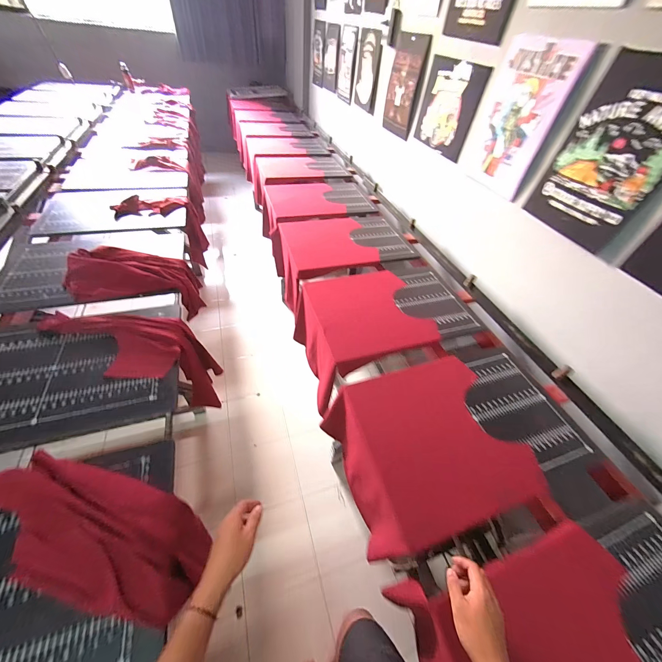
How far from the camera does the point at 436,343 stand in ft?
3.472

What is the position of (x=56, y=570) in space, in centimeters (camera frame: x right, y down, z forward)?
(-50.6, 44.2, 51.2)

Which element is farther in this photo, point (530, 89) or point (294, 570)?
point (294, 570)

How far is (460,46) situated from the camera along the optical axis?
1222 millimetres

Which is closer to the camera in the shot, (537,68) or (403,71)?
(537,68)

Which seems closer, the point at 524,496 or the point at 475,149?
the point at 524,496

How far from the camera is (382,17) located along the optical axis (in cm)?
167.9

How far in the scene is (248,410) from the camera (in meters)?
1.719

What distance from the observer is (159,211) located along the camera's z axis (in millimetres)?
1458

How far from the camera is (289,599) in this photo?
116.5 centimetres

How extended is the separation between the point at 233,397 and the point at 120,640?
4.468 ft

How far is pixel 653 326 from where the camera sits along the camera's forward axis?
0.816 m

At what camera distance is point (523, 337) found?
100.9 centimetres

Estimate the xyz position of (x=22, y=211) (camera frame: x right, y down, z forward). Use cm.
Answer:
(-159.7, -62.0, 144.2)

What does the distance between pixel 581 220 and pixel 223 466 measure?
6.025 ft

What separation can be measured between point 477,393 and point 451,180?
1097 millimetres

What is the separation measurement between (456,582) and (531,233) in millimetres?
1155

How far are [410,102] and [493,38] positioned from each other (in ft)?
1.967

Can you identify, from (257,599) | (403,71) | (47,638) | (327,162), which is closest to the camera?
(47,638)

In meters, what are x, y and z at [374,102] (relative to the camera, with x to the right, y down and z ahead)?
(0.308, -1.637, 1.988)

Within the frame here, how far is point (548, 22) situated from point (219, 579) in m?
1.634

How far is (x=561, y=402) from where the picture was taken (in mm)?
914

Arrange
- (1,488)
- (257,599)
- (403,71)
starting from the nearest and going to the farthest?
1. (1,488)
2. (257,599)
3. (403,71)
